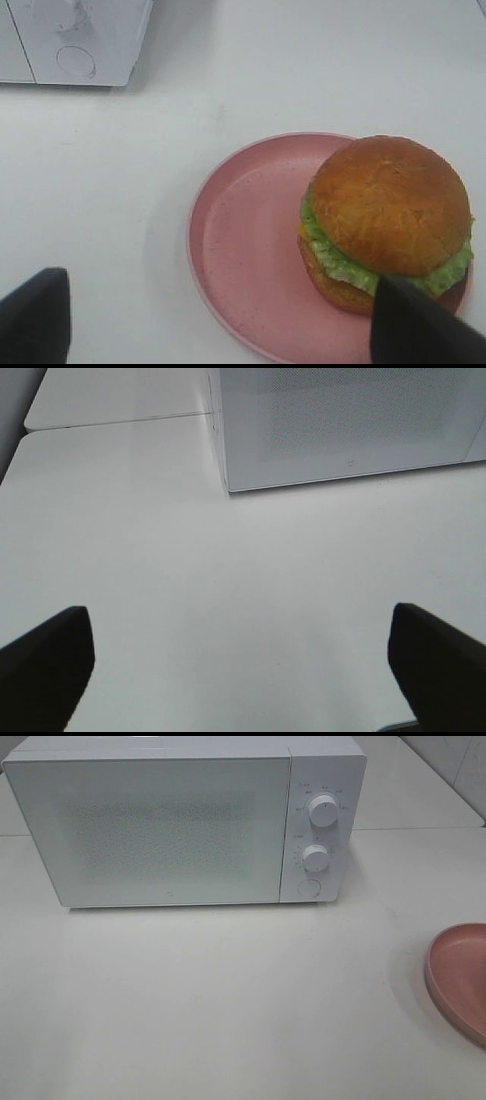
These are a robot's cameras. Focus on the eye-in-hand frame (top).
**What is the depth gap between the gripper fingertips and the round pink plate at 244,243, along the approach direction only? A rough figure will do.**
about 0.26 metres

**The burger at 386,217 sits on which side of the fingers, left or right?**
right

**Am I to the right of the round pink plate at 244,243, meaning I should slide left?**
no

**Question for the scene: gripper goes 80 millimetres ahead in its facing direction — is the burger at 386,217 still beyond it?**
yes

